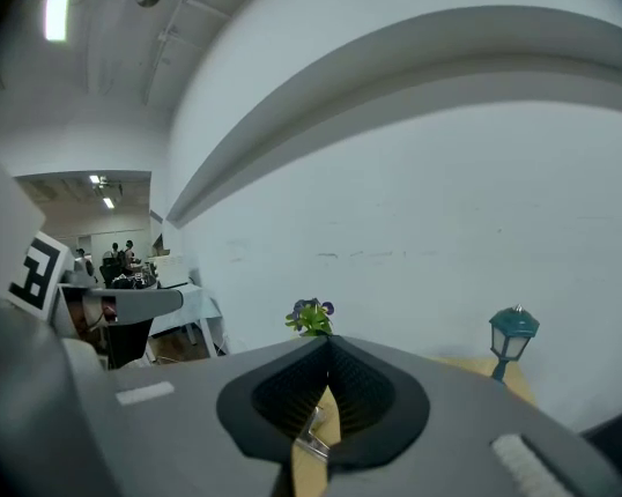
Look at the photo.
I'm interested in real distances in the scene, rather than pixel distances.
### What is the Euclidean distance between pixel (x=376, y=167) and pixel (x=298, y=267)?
0.404 m

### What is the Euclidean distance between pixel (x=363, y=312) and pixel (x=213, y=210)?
1.087 m

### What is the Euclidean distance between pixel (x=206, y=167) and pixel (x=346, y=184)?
0.768 m

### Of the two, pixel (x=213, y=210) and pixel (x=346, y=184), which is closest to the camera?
pixel (x=346, y=184)

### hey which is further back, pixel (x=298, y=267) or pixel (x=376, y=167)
pixel (x=298, y=267)

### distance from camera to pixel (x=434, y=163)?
0.308 m

